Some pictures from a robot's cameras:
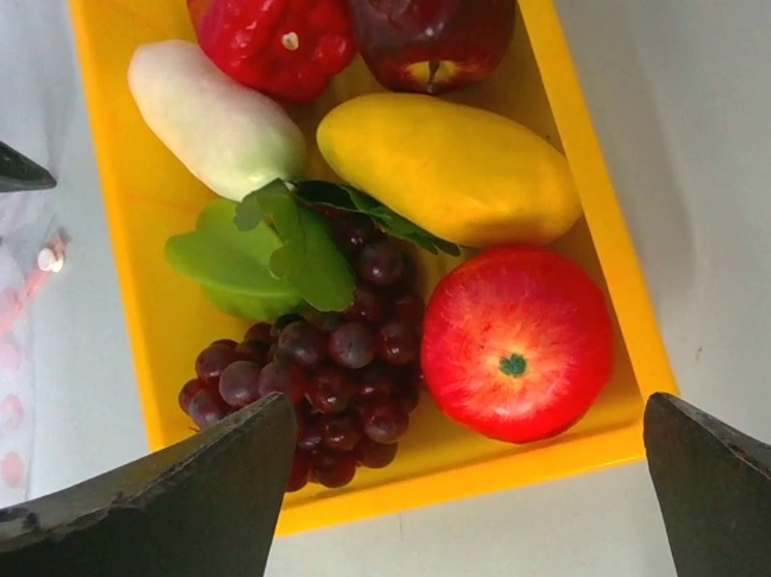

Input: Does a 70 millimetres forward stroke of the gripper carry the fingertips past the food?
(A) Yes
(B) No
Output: (B) No
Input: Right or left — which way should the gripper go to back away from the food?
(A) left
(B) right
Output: (B) right
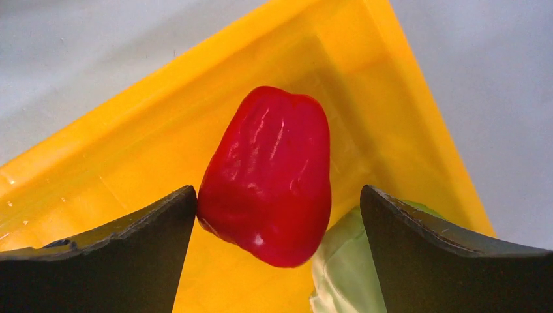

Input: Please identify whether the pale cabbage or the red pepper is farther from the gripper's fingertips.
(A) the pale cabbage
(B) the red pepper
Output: (A) the pale cabbage
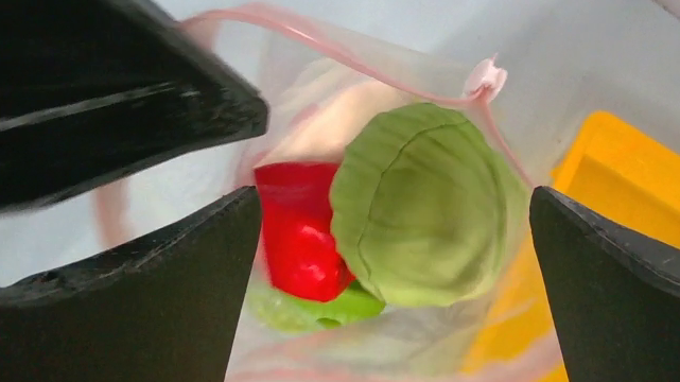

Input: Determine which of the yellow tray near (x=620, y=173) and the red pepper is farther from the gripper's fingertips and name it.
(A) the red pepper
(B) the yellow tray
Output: (B) the yellow tray
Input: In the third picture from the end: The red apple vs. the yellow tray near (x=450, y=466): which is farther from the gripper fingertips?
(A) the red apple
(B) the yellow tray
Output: (B) the yellow tray
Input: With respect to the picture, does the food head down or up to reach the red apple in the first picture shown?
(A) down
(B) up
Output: (A) down
